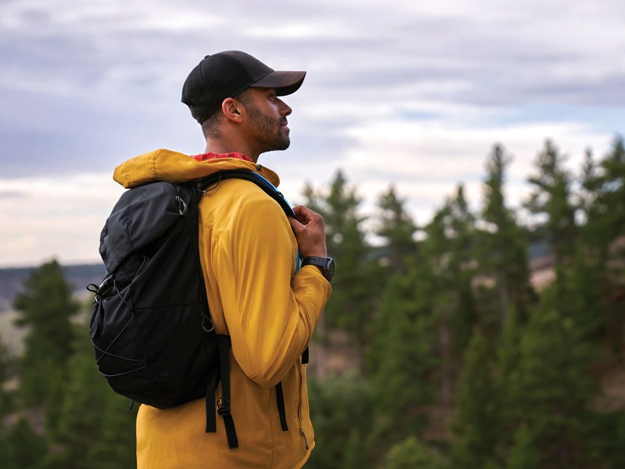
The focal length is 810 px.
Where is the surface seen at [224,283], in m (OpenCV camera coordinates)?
(-0.32, 0.18, 2.94)

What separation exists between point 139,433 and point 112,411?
4117cm

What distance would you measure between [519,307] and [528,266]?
132 inches

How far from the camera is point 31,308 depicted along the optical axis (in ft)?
207

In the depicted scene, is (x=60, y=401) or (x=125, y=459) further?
(x=60, y=401)

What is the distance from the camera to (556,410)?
4202 centimetres

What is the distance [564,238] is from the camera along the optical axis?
61897 mm

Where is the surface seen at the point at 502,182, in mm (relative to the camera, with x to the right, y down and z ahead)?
(14915, -4122, 62795)

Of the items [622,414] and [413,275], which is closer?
[622,414]

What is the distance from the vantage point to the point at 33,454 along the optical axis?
147 ft

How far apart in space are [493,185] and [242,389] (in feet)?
194

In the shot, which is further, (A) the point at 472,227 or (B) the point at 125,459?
(A) the point at 472,227

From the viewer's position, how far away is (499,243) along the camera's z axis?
5872 centimetres

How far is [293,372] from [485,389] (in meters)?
41.6

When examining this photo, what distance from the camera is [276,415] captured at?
10.4 feet

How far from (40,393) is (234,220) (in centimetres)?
5761

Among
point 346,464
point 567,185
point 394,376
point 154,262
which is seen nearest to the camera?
point 154,262

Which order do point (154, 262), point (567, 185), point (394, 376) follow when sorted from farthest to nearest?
point (567, 185)
point (394, 376)
point (154, 262)

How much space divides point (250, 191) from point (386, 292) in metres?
53.6

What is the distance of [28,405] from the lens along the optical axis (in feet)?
187

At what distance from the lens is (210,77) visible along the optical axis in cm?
316

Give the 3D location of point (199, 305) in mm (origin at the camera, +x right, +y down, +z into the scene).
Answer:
(-410, 259, 2955)

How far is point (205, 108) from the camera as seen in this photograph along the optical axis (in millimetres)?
3222
